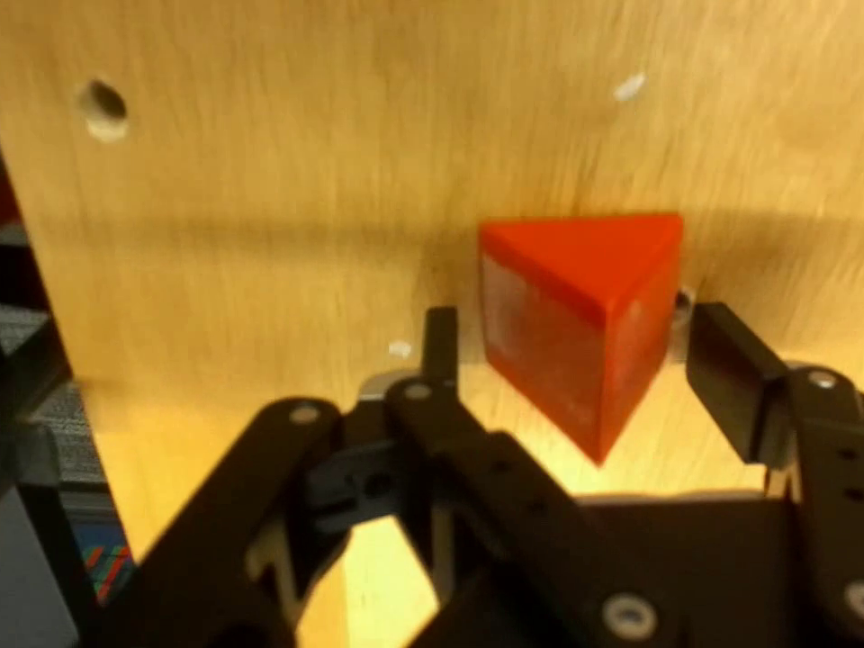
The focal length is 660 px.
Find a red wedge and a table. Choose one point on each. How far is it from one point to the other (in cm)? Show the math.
Red wedge: pixel (585, 324), depth ~ 13.1 cm
Table: pixel (319, 136), depth ~ 13.9 cm
Gap in the image plane ~ 6.8 cm
Depth gap = 13.9 - 13.1 = 0.8 cm
Distance = sqrt(gap in the image plane**2 + depth gap**2) = sqrt(6.8**2 + 0.8**2) = 6.8 cm
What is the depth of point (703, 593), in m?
0.076
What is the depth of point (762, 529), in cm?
8.6
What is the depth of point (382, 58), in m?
0.131
